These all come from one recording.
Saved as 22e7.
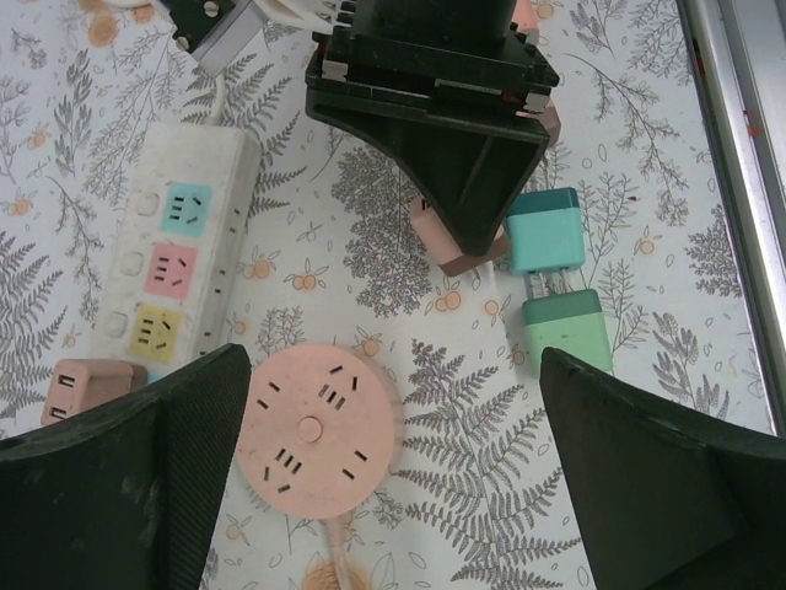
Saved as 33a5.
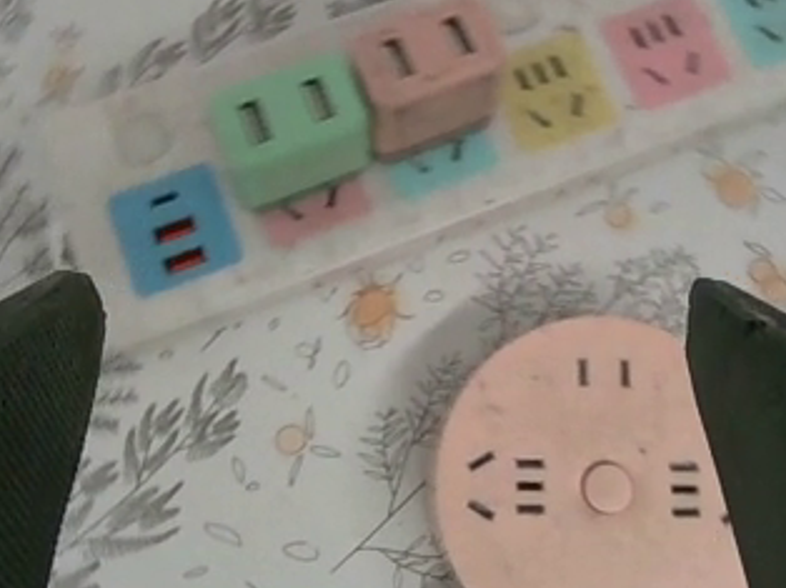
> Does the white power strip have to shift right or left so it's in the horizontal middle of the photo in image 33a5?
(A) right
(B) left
B
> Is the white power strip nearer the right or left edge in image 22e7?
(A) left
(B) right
A
